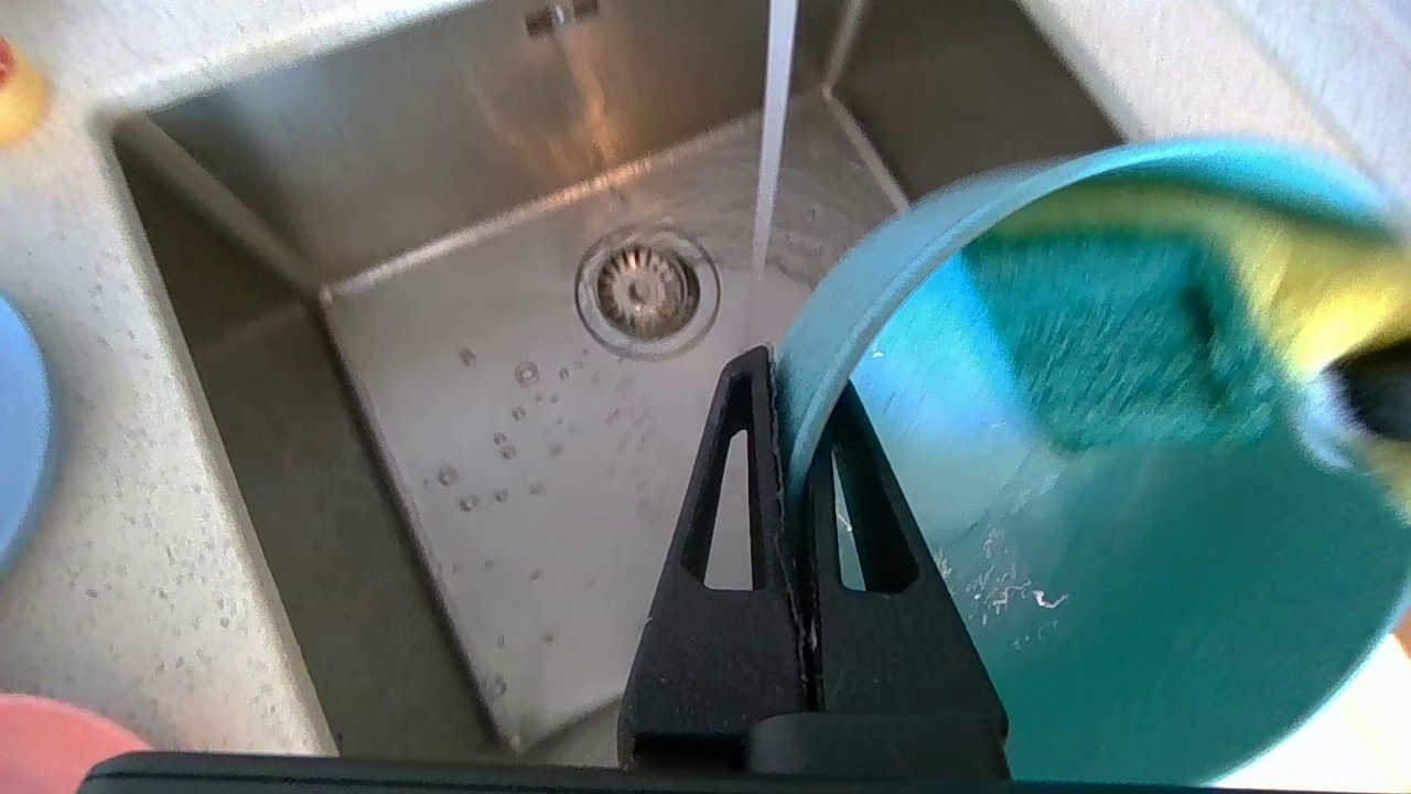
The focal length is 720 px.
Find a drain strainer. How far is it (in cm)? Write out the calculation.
Location: (648, 282)
Opposite edges: (575, 292), (719, 292)
Size in the image = 719 - 575 = 144 px
Actual size ≈ 12.0 cm
Distance from the camera = focal length · actual size / size in the image = 720 · 12.0 / 144 = 60.0 cm
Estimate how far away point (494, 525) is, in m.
0.531
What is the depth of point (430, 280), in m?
0.587
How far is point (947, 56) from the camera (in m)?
0.512
